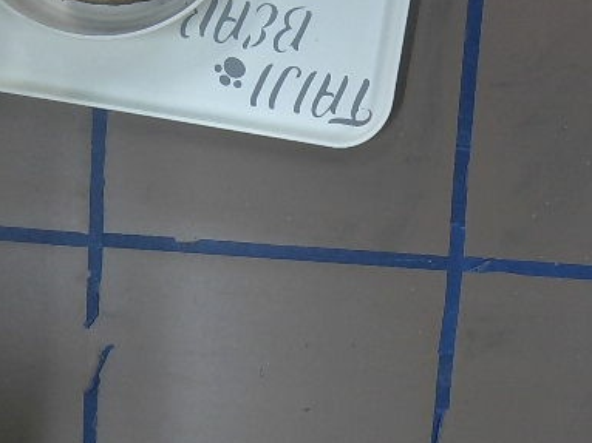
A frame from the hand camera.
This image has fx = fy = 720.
What depth does the camera see pixel <347, 243> at? A rough figure will do. Answer: about 484 millimeters
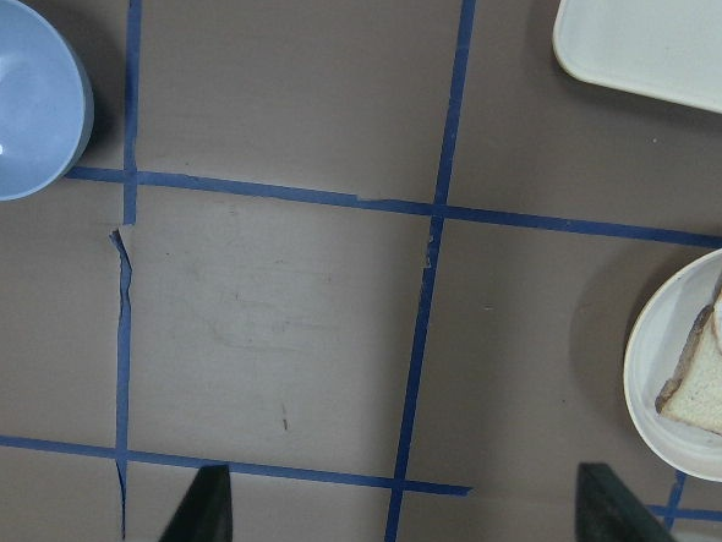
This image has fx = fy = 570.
What depth does the camera see pixel <59, 42> at? A rough figure will do. Answer: about 374 millimeters
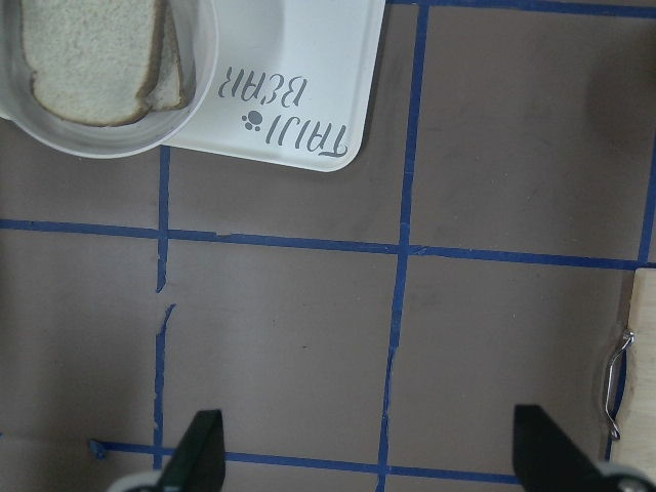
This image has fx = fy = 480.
What depth does the camera see pixel <524, 322> at? A rough figure will do. Answer: about 485 millimeters
